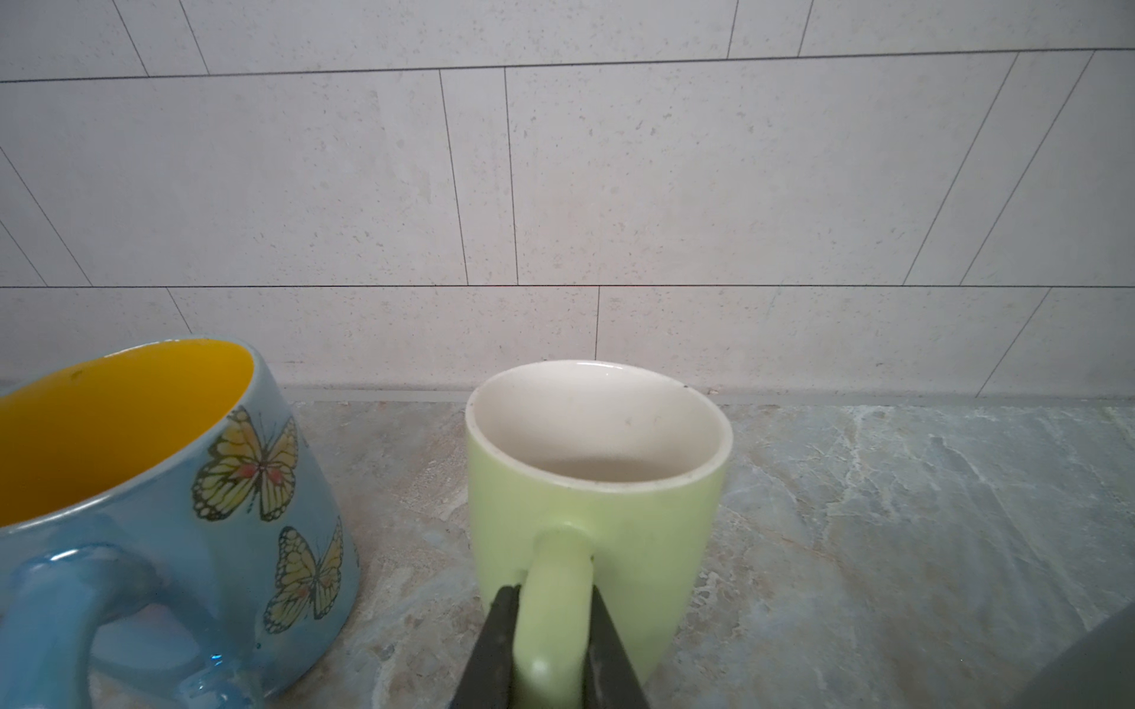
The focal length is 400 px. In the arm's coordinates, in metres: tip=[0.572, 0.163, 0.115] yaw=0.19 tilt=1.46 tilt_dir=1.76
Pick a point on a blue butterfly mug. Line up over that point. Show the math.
Blue butterfly mug: at (179, 559)
Going straight down, the gripper lands at: (542, 610)
Gap right in the image ~ -0.100 m
Gap up in the image ~ 0.016 m
Image right, in the arm's axes = (cos(yaw), sin(yaw)) = (cos(0.19), sin(0.19)) = (0.982, 0.189)
Image up, in the arm's axes = (-sin(yaw), cos(yaw)) = (-0.189, 0.982)
Move = gap right * image right + gap up * image up = -0.100 * (0.982, 0.189) + 0.016 * (-0.189, 0.982) = (-0.101, -0.003) m
Goal = tip + move = (0.572, 0.163) + (-0.101, -0.003) = (0.471, 0.160) m
Length of the move = sqrt((-0.101)**2 + (-0.003)**2) = 0.101 m
Lined up already (within 0.02 m)? 0.101 >= 0.02, so no
